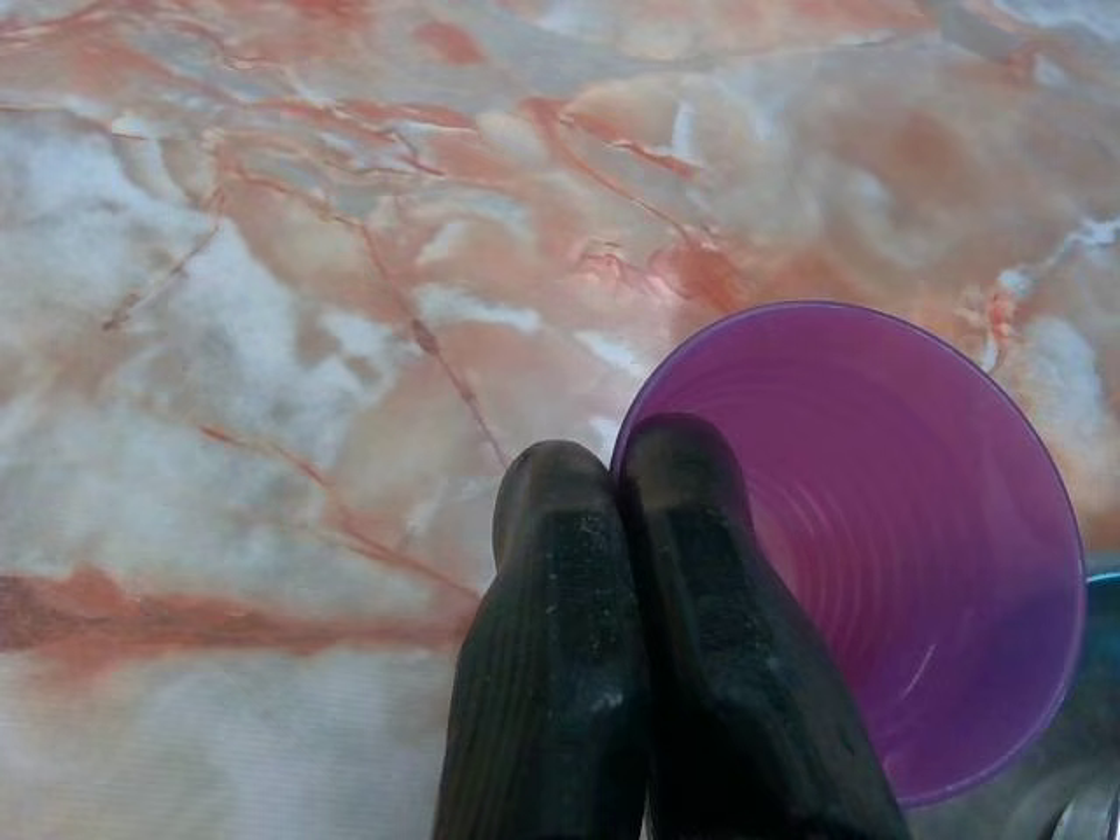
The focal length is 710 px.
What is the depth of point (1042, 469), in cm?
11.3
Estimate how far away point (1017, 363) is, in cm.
24.5
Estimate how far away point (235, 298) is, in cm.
20.2
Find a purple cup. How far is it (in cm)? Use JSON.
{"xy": [912, 508], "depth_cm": 13.4}
